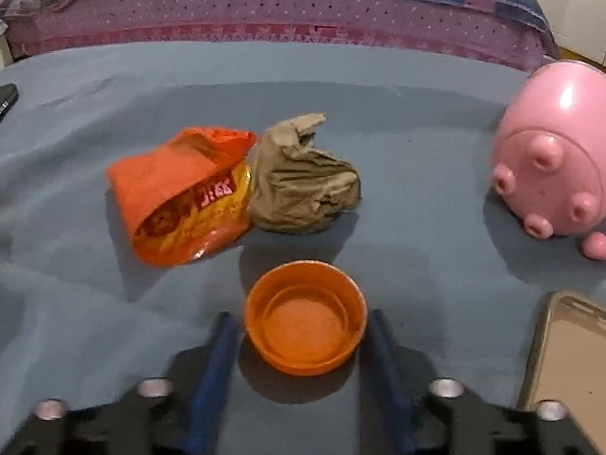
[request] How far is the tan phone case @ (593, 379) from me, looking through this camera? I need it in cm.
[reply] Close to 9.8 cm.
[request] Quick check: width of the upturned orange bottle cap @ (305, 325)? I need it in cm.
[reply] About 4.0 cm.
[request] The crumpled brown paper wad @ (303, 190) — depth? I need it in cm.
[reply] Maybe 13.3 cm.
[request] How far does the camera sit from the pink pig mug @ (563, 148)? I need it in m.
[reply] That's 0.119 m.
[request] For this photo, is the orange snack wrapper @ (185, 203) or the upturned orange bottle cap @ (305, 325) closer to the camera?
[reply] Going with the upturned orange bottle cap.
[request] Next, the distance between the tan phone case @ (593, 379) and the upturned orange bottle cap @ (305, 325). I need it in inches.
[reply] Roughly 4.7 in.
